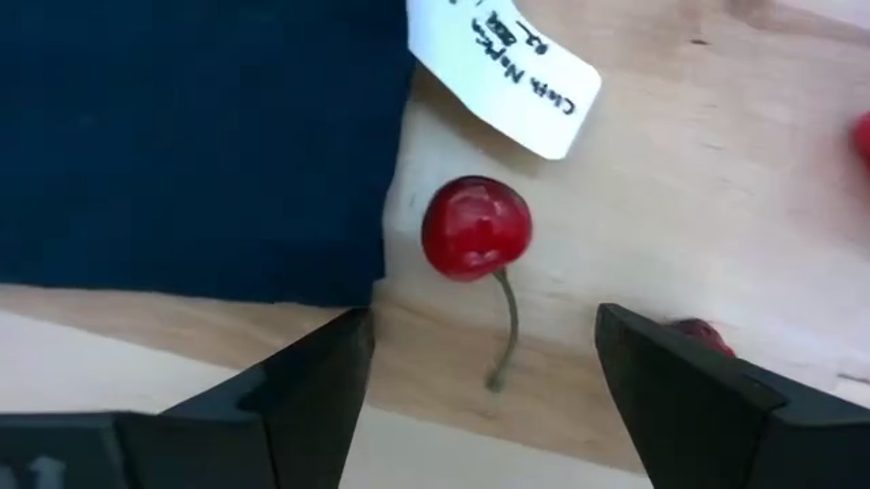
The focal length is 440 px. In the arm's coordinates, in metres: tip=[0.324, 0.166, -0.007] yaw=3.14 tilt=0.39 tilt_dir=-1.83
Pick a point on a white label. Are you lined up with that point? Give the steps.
White label: pixel (506, 71)
Going straight down, the gripper lands at: (479, 325)
Gap right in the image ≈ 0.006 m
Gap up in the image ≈ 0.060 m
Image right, in the arm's axes = (cos(yaw), sin(yaw)) = (cos(3.14), sin(3.14)) = (-1.000, 0.002)
Image up, in the arm's axes = (-sin(yaw), cos(yaw)) = (-0.002, -1.000)
Move = gap right × image right + gap up × image up = 0.006 × (-1.000, 0.002) + 0.060 × (-0.002, -1.000) = (-0.006, -0.060) m
Goal = tip + move = (0.324, 0.166) + (-0.006, -0.060) = (0.318, 0.106) m
Length of the move = √((-0.006)² + (-0.060)²) = 0.060 m
Lined up (within 0.02 m)? 0.060 ≥ 0.02, so no
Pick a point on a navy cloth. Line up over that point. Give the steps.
Navy cloth: pixel (190, 136)
Going straight down, the gripper lands at: (479, 325)
Gap right in the image ≈ -0.063 m
Gap up in the image ≈ 0.042 m
Image right, in the arm's axes = (cos(yaw), sin(yaw)) = (cos(3.14), sin(3.14)) = (-1.000, 0.002)
Image up, in the arm's axes = (-sin(yaw), cos(yaw)) = (-0.002, -1.000)
Move = gap right × image right + gap up × image up = -0.063 × (-1.000, 0.002) + 0.042 × (-0.002, -1.000) = (0.063, -0.042) m
Goal = tip + move = (0.324, 0.166) + (0.063, -0.042) = (0.387, 0.124) m
Length of the move = √(0.063² + (-0.042)²) = 0.076 m
Lined up before moving (within 0.02 m)? 0.076 ≥ 0.02, so no
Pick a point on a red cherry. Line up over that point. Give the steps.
Red cherry: pixel (475, 227)
Going straight down, the gripper lands at: (479, 325)
Gap right in the image ≈ -0.004 m
Gap up in the image ≈ 0.023 m
Image right, in the arm's axes = (cos(yaw), sin(yaw)) = (cos(3.14), sin(3.14)) = (-1.000, 0.002)
Image up, in the arm's axes = (-sin(yaw), cos(yaw)) = (-0.002, -1.000)
Move = gap right × image right + gap up × image up = -0.004 × (-1.000, 0.002) + 0.023 × (-0.002, -1.000) = (0.004, -0.023) m
Goal = tip + move = (0.324, 0.166) + (0.004, -0.023) = (0.328, 0.143) m
Length of the move = √(0.004² + (-0.023)²) = 0.023 m
Lined up before moving (within 0.02 m)? 0.023 ≥ 0.02, so no
